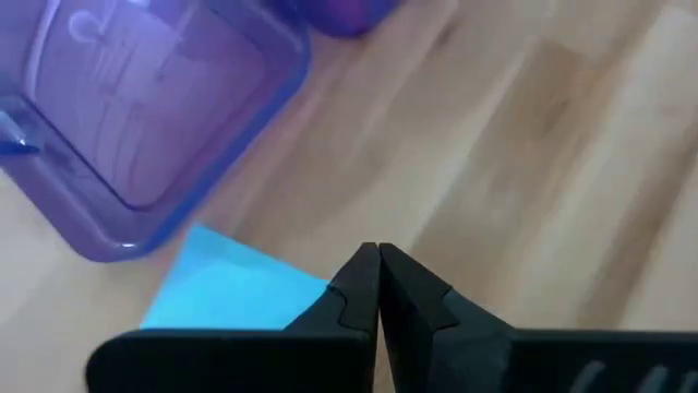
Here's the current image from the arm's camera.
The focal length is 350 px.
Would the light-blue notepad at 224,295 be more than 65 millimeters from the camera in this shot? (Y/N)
Y

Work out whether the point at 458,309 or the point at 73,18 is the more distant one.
I'd go with the point at 73,18.

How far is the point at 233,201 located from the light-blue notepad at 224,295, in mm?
Just about 44 millimeters.

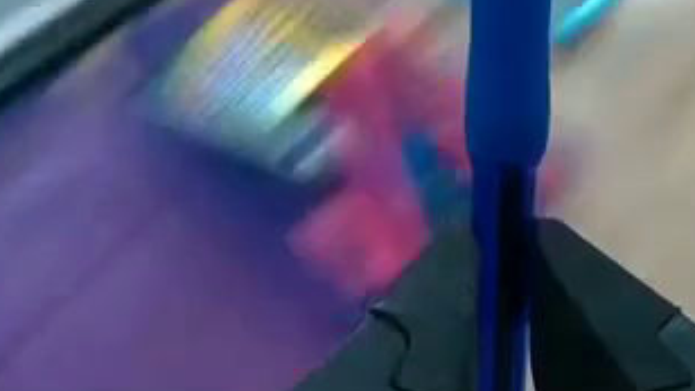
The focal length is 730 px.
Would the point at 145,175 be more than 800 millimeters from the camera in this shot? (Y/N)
N

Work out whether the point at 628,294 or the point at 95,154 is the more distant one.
I'd go with the point at 95,154.

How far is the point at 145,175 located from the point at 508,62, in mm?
Just about 309 millimeters.

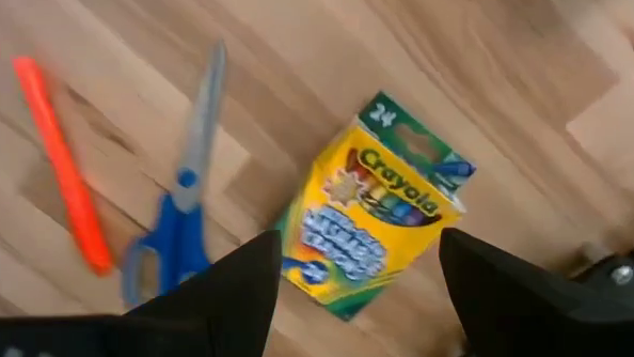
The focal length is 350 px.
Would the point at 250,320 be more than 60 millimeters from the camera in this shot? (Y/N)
Y

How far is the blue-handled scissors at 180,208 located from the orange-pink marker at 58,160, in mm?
Just about 78 millimeters.

